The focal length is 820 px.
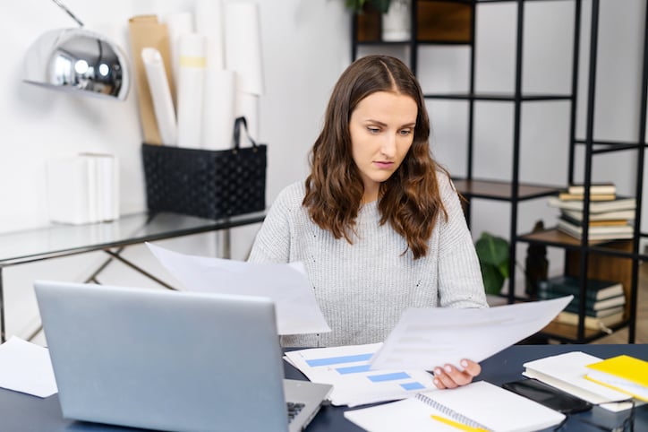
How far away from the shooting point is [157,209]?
8.87ft

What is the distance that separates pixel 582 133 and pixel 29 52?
329 centimetres

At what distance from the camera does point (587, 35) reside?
14.8 feet

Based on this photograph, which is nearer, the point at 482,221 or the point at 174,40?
the point at 174,40

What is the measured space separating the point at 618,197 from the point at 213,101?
1.61 metres

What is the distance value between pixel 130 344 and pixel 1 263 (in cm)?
104

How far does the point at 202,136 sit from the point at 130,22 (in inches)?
16.5

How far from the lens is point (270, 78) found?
3100 millimetres

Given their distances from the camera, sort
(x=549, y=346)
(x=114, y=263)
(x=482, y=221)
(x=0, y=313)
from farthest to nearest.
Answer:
(x=482, y=221) > (x=114, y=263) > (x=0, y=313) > (x=549, y=346)

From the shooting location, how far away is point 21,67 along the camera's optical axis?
234 centimetres

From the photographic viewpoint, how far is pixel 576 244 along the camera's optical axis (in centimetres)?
302

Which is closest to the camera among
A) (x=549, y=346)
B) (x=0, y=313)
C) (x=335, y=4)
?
(x=549, y=346)

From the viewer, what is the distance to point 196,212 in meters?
2.58

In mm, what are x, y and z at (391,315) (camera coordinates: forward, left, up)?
(1850, -153, -226)

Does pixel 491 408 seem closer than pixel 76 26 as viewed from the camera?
Yes

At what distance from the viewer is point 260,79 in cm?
269

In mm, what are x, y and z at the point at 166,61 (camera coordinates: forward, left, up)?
(2607, 504, 493)

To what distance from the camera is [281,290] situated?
1307 mm

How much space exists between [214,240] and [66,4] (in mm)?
980

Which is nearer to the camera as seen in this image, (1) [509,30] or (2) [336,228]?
(2) [336,228]

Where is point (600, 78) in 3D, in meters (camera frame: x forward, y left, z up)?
(4.84, -1.64, 0.82)

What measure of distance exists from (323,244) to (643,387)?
79 cm

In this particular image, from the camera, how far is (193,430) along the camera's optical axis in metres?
1.14
